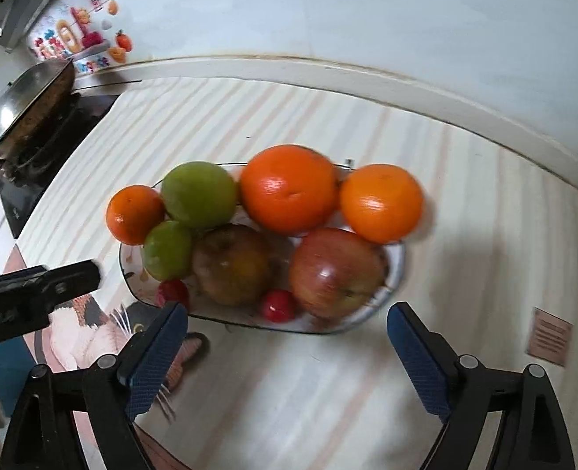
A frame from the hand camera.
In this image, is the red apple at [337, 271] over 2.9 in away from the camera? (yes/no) Yes
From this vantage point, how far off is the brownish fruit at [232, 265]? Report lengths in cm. Somewhere near 18.8 cm.
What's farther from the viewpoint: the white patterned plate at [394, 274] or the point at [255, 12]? The point at [255, 12] is deeper.
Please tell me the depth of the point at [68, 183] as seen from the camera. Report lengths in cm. Maybe 37.8 cm.
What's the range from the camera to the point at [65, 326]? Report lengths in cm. It's 25.1 cm away.
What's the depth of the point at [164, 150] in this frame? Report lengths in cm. 35.4 cm or so.
